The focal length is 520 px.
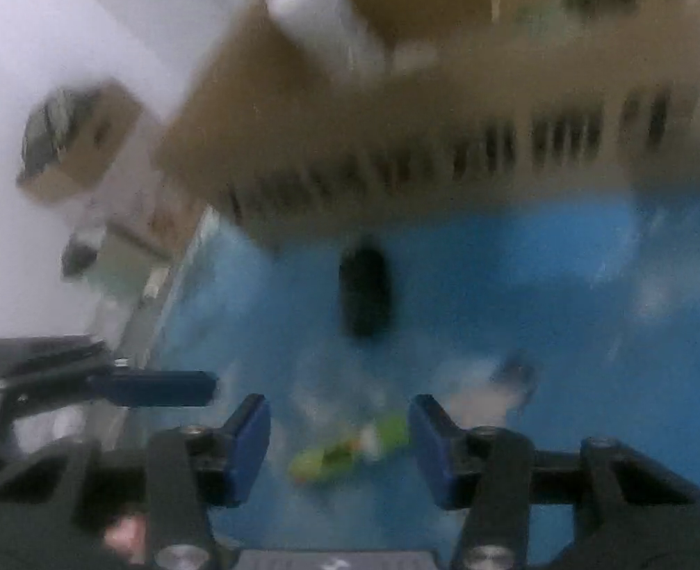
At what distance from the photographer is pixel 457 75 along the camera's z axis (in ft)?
0.617

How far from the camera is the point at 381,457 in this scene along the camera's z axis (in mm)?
237

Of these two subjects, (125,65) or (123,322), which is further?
(123,322)

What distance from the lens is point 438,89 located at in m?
0.198

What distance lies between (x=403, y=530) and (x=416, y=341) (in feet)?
0.312

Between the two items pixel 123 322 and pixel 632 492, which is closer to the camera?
pixel 632 492

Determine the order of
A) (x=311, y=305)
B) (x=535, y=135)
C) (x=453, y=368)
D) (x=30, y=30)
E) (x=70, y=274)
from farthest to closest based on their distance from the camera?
(x=70, y=274), (x=30, y=30), (x=311, y=305), (x=453, y=368), (x=535, y=135)

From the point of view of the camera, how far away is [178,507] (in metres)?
0.068

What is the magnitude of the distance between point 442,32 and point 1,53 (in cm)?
147.9

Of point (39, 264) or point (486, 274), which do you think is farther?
point (39, 264)

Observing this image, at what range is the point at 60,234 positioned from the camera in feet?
4.923

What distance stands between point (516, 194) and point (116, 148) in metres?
1.276

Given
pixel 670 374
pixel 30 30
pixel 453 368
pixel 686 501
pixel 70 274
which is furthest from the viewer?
pixel 70 274

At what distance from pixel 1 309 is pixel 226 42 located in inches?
56.75

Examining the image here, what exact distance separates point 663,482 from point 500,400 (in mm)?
152

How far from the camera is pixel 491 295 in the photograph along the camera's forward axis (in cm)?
24.9

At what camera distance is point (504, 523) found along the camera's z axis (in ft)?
0.216

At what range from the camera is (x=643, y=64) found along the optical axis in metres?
0.155

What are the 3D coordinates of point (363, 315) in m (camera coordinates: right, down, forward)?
(0.007, 0.016, 0.278)

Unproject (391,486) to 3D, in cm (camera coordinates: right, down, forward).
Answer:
(2.0, 9.3, 22.7)

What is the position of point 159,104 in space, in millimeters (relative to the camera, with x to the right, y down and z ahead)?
(-518, -493, 1289)

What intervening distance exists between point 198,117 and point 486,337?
0.249 m

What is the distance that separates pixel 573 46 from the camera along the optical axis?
0.524 feet
